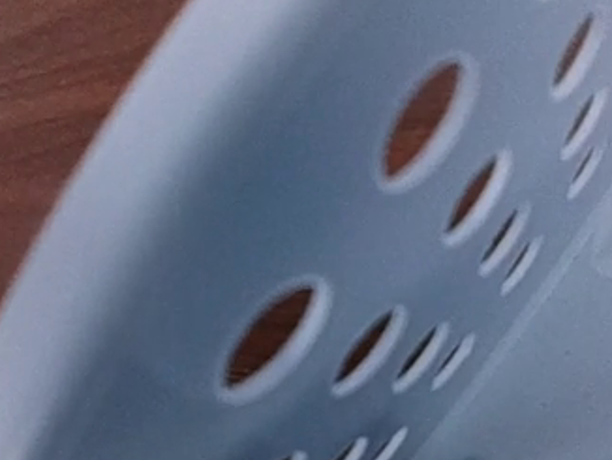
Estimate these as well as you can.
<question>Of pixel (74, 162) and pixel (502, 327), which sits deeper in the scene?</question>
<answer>Between pixel (74, 162) and pixel (502, 327), the object deeper in the scene is pixel (74, 162).</answer>
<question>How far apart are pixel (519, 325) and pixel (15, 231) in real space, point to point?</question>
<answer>The 3D distance between pixel (519, 325) and pixel (15, 231) comes to 0.117 meters.</answer>
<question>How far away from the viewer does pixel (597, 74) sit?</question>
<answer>The camera is separated from pixel (597, 74) by 0.055 meters.</answer>
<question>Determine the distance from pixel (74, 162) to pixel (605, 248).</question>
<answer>Between pixel (74, 162) and pixel (605, 248), the distance is 0.113 meters.</answer>
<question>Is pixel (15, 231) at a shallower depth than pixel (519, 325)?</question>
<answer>No.</answer>
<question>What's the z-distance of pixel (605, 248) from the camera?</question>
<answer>Relative to the camera, pixel (605, 248) sits at a depth of 0.090 meters.</answer>
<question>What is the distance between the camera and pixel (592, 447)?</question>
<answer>The camera is separated from pixel (592, 447) by 0.085 meters.</answer>
